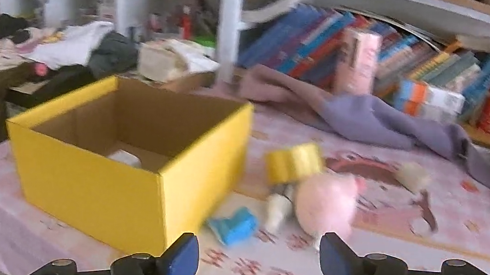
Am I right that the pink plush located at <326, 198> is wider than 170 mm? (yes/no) No
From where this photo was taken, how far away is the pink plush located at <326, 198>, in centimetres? Around 39.1 cm.
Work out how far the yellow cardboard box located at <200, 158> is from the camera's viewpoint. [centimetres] About 36.3 cm.
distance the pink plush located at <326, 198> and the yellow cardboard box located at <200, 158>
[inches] 5.7 in
